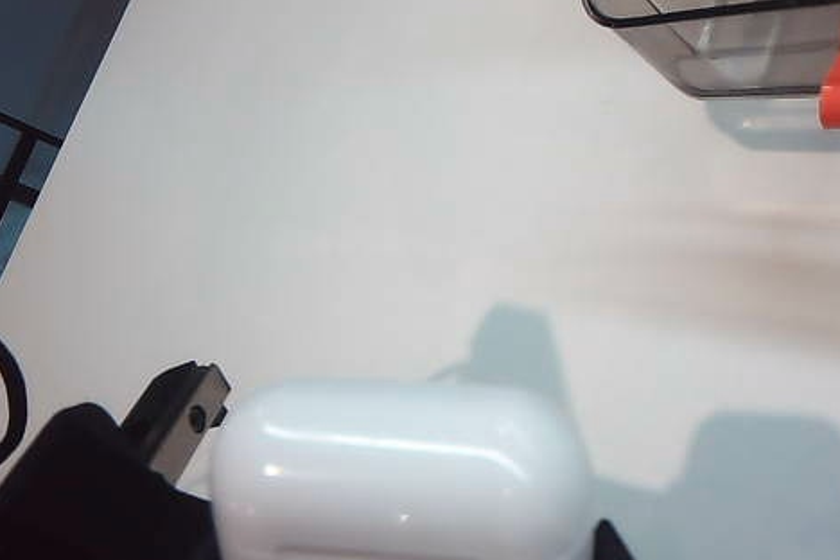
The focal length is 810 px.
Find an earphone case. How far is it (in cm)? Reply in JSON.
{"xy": [395, 532], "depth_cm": 8.5}
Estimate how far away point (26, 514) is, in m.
0.125
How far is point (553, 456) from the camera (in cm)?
9.0
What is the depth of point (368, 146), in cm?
40.1
